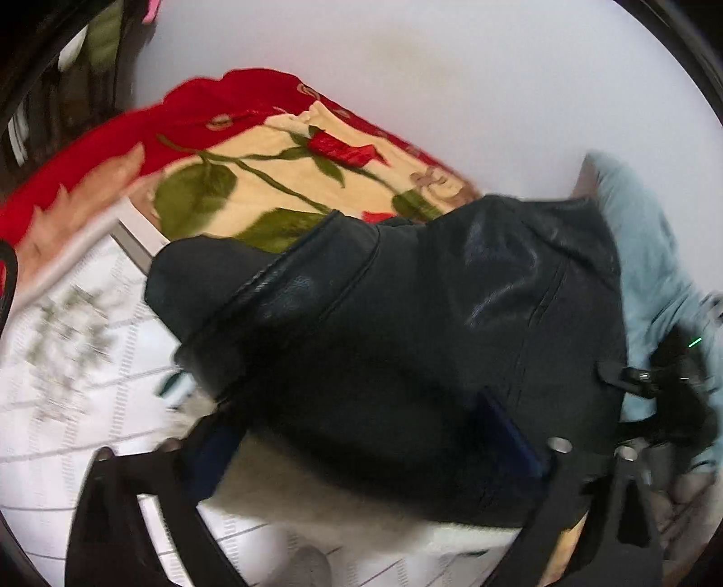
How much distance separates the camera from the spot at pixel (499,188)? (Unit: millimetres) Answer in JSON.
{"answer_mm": 699}
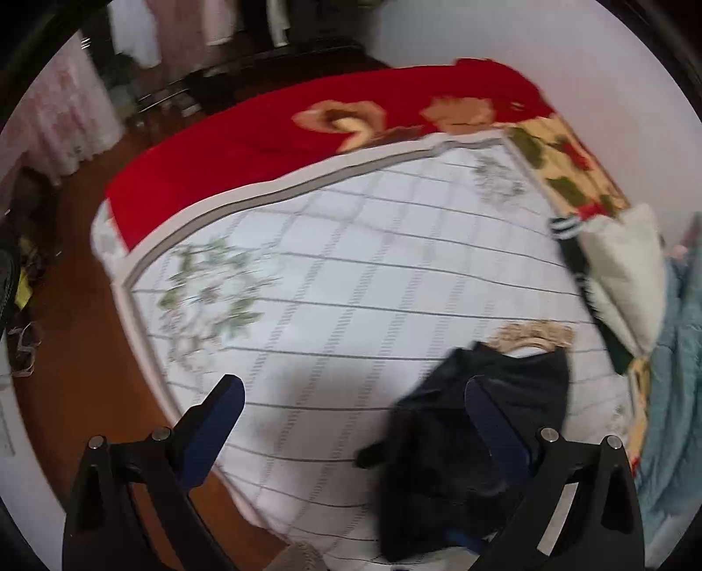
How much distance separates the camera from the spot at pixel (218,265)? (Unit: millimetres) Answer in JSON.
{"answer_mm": 297}
